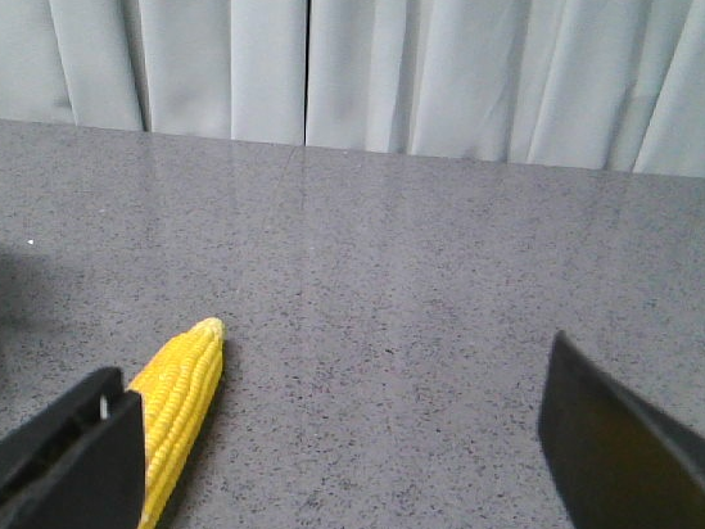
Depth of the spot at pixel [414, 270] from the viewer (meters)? 0.553 m
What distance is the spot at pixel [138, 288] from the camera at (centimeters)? 50.3 cm
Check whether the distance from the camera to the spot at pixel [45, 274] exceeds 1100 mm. no
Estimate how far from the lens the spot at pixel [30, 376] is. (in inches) 16.3 in
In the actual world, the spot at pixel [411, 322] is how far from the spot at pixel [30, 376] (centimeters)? 27.0 cm
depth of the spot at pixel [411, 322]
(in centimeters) 49.1 cm
